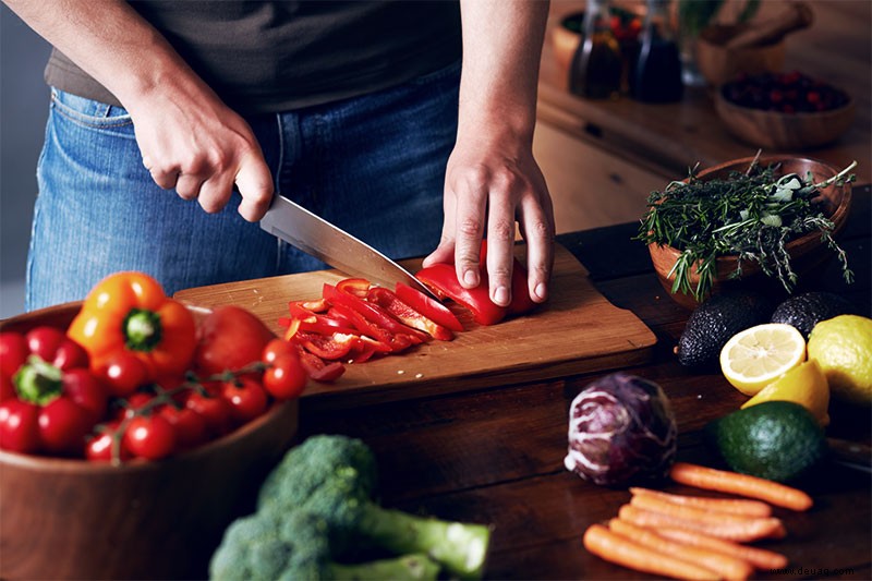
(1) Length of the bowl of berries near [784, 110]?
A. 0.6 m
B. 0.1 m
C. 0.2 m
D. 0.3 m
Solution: C
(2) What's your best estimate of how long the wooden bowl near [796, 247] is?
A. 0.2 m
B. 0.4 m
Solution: A
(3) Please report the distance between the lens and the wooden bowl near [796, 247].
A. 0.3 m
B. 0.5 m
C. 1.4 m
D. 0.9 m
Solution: C
